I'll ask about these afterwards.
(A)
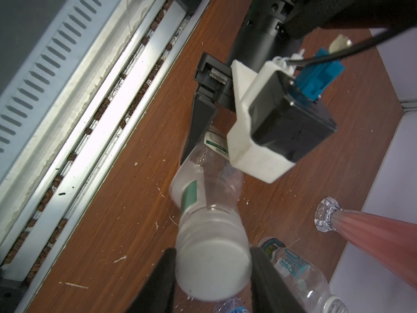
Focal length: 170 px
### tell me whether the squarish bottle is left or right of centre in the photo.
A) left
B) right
B

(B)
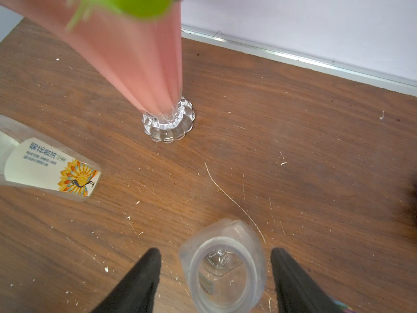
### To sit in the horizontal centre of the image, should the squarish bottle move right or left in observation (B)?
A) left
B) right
B

